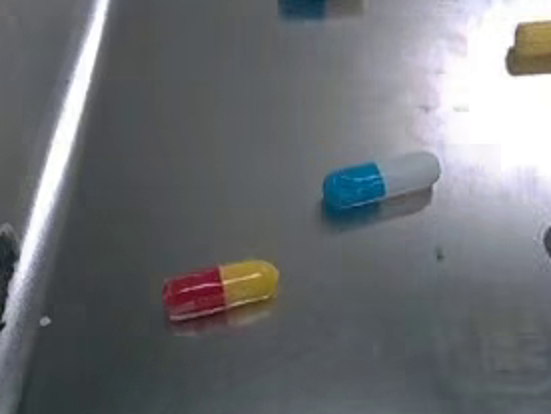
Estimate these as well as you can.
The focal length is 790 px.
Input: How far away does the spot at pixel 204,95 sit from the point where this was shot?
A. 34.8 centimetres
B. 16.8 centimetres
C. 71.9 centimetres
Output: B
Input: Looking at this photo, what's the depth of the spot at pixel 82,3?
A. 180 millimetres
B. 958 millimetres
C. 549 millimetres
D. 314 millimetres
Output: A
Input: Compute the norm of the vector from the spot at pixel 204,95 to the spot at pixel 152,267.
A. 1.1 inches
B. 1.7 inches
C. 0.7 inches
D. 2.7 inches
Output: B
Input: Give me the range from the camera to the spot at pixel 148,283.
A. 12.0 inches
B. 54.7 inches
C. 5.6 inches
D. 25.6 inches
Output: C
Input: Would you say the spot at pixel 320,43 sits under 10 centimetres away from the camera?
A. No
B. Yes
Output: A
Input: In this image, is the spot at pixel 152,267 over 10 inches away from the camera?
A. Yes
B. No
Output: B
